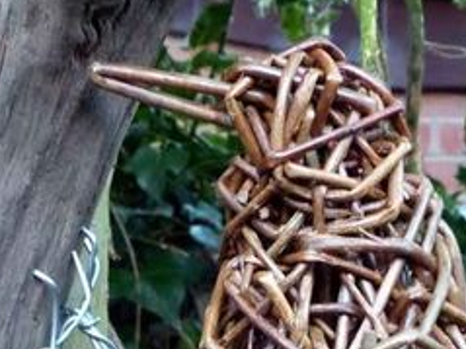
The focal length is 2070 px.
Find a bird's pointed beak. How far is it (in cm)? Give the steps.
Position in the image: (164, 90)
Edge pixels: (92, 71), (231, 117)
Size in pixels = √((231 - 92)² + (117 - 71)²) = 146 px
Physical size ≈ 5.1 cm
Distance = focal length · physical size / size in pixels = 2070 · 5.1 / 146 = 72.3 cm
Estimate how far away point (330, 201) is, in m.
0.688
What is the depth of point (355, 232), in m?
0.685
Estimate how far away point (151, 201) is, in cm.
136.5
